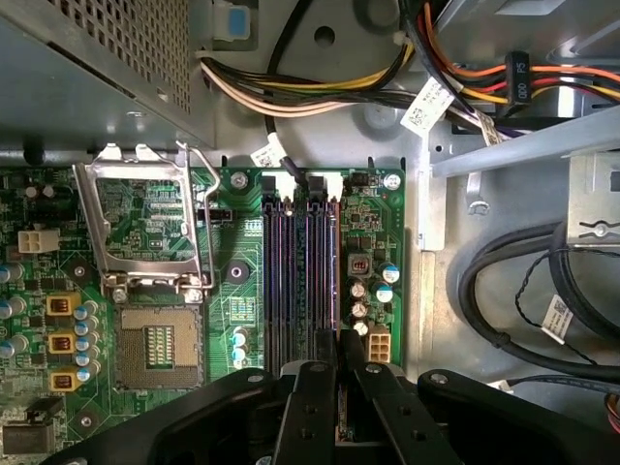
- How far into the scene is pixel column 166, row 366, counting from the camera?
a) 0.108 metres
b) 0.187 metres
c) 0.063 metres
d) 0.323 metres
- b)
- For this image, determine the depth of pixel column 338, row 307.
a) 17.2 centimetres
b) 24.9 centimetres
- a)
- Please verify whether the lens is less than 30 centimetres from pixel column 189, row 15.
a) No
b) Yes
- b)
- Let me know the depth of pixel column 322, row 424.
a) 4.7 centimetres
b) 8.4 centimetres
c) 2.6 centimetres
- b)
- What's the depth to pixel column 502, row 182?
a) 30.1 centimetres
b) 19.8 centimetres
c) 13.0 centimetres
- b)
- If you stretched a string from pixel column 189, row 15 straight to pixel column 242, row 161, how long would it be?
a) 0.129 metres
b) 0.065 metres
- b)
